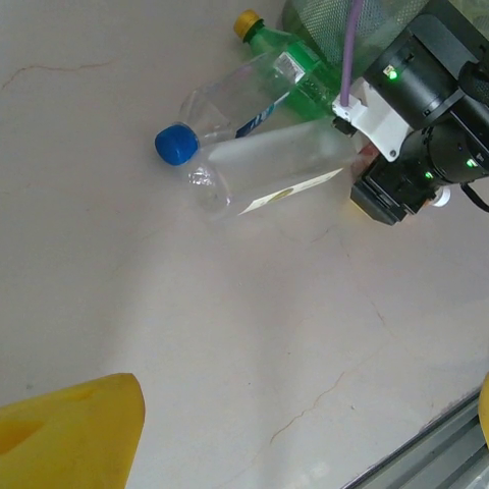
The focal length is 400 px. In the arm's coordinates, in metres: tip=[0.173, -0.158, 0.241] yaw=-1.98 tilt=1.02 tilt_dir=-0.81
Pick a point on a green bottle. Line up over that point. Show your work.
Green bottle: pixel (318, 89)
Going straight down, the gripper lands at: (126, 422)
Offset right in the image ≈ 0.128 m
Offset up in the image ≈ 0.333 m
Image right, in the arm's axes = (cos(yaw), sin(yaw)) = (cos(-1.98), sin(-1.98)) = (-0.398, -0.917)
Image up, in the arm's axes = (-sin(yaw), cos(yaw)) = (0.917, -0.398)
Move = offset right * image right + offset up * image up = 0.128 * (-0.398, -0.917) + 0.333 * (0.917, -0.398) = (0.254, -0.250) m
Target = tip + move = (0.173, -0.158) + (0.254, -0.250) = (0.427, -0.408) m
Distance to move = sqrt(0.254^2 + (-0.250)^2) = 0.356 m
Lined up already (within 0.02 m)? 0.356 >= 0.02, so no
